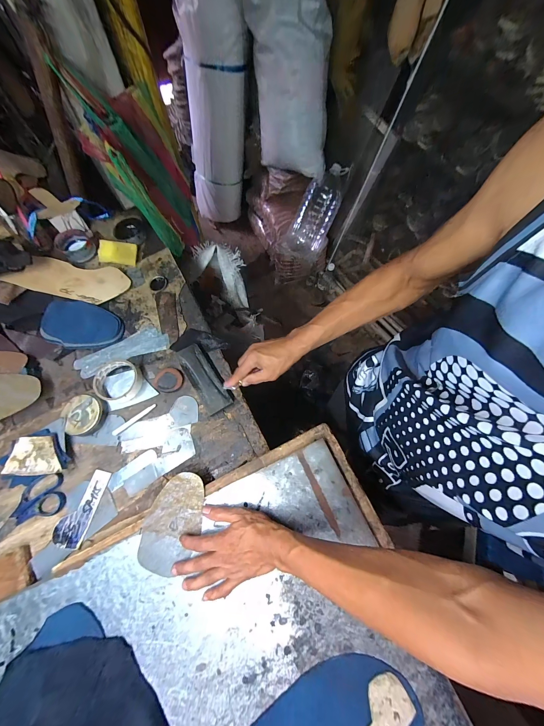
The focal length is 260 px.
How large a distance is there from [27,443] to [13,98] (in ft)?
3.082

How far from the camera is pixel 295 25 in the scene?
989 millimetres

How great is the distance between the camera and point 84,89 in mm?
493

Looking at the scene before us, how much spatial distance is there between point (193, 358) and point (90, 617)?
1.411 ft

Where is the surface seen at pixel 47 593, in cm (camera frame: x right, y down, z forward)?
(-34.4, 35.3, 39.8)

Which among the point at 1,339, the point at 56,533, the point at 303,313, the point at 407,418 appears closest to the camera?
the point at 407,418

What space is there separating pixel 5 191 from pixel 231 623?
0.908 meters

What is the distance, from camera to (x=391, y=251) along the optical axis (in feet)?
4.984

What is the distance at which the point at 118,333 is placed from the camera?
1.915ft

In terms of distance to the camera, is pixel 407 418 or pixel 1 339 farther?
pixel 1 339

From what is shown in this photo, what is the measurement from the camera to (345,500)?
41.9 cm

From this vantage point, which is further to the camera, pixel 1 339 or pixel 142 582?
pixel 1 339

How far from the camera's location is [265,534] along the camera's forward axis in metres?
0.373

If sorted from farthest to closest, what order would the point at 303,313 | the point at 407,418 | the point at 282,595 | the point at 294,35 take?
the point at 303,313
the point at 294,35
the point at 282,595
the point at 407,418

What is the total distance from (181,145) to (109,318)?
6.427 feet

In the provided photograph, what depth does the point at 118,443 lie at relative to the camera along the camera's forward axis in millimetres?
490

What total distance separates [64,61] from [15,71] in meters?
0.471

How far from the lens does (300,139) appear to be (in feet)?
4.011

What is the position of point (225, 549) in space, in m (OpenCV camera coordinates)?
(-0.068, 0.273, 0.379)

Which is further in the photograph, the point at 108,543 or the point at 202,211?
the point at 202,211

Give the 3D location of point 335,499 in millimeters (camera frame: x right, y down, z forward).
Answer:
(102, 219, 418)

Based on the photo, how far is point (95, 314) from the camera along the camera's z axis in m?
0.579

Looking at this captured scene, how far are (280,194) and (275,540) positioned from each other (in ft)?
5.377
